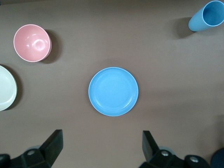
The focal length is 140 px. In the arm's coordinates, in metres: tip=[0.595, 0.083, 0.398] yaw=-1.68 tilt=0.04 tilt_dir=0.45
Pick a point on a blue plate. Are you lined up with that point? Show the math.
Blue plate: at (113, 91)
Where the gripper would land: (111, 91)
Offset right in the picture ≈ 0.008 m
Offset up in the picture ≈ 0.000 m
Picture right, in the arm's axes = (cos(yaw), sin(yaw)) = (cos(-1.68), sin(-1.68)) = (-0.109, -0.994)
Picture up, in the arm's axes = (-sin(yaw), cos(yaw)) = (0.994, -0.109)
Move = offset right × picture right + offset up × picture up = 0.008 × (-0.109, -0.994) + 0.000 × (0.994, -0.109) = (-0.001, -0.008) m
Target = tip + move = (0.595, 0.083) + (-0.001, -0.008) = (0.594, 0.075) m
Distance to move = √((-0.001)² + (-0.008)²) = 0.008 m
Lined up (within 0.02 m)? 0.008 < 0.02, so yes
